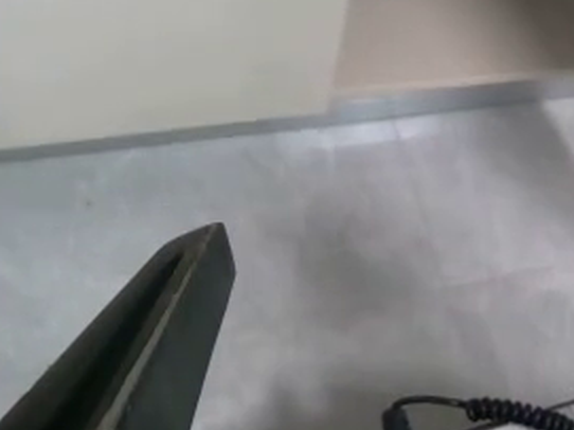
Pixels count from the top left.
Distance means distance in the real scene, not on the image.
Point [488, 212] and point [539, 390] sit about 10 inches from each other.
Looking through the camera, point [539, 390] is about 32 inches away.
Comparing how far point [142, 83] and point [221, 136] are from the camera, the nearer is point [142, 83].
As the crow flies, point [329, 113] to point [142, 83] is 10 inches.
